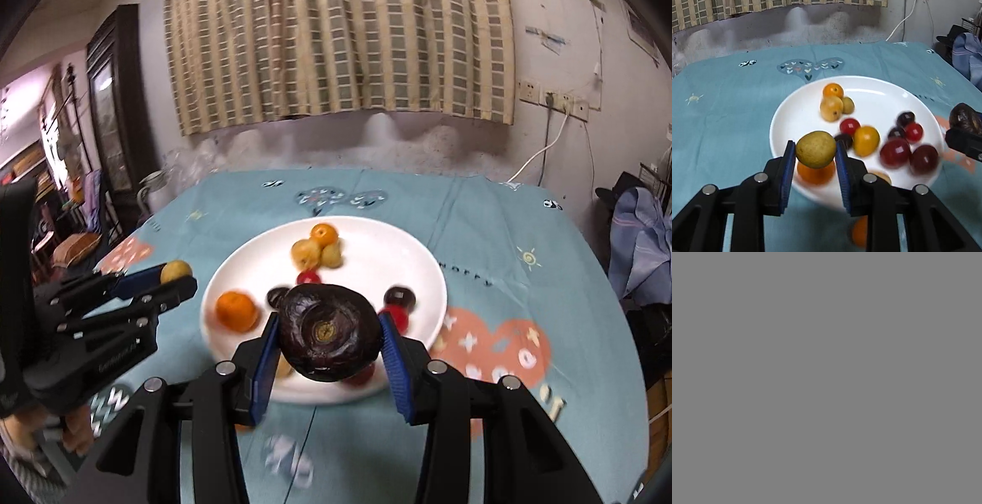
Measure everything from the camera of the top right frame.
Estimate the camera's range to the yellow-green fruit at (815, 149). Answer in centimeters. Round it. 11 cm
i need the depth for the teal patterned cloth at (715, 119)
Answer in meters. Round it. 0.28 m
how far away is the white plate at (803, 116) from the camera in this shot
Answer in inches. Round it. 11 in
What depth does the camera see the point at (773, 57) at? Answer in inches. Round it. 18 in
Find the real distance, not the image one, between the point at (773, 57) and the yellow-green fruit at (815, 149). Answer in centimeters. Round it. 42 cm
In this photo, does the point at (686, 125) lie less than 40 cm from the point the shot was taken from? yes
